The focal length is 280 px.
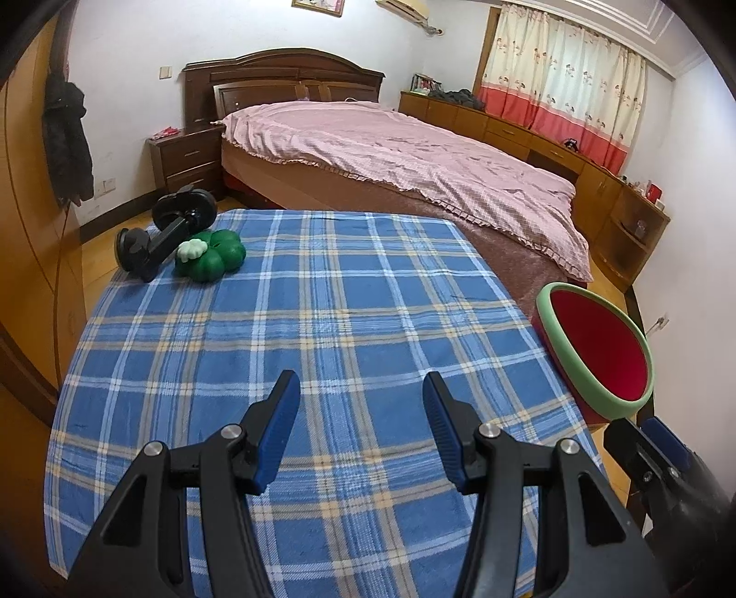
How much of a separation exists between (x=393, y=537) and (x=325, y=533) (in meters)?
0.047

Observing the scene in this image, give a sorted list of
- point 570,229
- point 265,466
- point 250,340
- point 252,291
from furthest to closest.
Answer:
1. point 570,229
2. point 252,291
3. point 250,340
4. point 265,466

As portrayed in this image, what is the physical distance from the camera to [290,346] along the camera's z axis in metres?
0.258

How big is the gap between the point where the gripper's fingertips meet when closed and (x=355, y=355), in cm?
13.2

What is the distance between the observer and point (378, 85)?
2390 millimetres

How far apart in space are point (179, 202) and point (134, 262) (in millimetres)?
120

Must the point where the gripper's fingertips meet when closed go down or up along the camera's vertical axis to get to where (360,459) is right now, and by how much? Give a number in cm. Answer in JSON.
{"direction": "down", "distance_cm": 8.2}

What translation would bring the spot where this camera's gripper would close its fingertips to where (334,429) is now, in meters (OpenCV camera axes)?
(-0.024, 0.063, 0.076)

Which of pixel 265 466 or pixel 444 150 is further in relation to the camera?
pixel 444 150

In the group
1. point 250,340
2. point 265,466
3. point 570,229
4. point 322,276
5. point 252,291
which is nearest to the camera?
point 265,466

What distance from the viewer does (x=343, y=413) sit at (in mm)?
217

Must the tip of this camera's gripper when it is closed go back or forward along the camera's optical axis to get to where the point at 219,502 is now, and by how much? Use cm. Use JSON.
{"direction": "back", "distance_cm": 8.2}

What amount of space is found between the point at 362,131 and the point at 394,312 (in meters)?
1.511

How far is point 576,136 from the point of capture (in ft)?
6.598

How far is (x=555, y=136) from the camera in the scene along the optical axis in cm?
216.8

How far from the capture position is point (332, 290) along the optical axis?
321mm

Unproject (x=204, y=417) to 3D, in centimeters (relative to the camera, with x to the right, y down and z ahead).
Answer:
(-13.1, 9.2, 19.1)

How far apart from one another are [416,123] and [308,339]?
2401mm

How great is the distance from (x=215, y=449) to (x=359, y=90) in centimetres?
304.6

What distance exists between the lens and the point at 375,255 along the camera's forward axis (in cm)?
38.5

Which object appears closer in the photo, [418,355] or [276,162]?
[418,355]

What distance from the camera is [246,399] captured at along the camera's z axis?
0.212m

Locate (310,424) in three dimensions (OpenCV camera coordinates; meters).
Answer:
(-0.043, 0.094, 0.206)

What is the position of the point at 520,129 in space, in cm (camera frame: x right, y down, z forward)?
(162.3, -183.2, 221.5)

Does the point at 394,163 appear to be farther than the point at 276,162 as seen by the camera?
No

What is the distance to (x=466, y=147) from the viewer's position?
1.534 meters

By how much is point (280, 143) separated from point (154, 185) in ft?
3.458
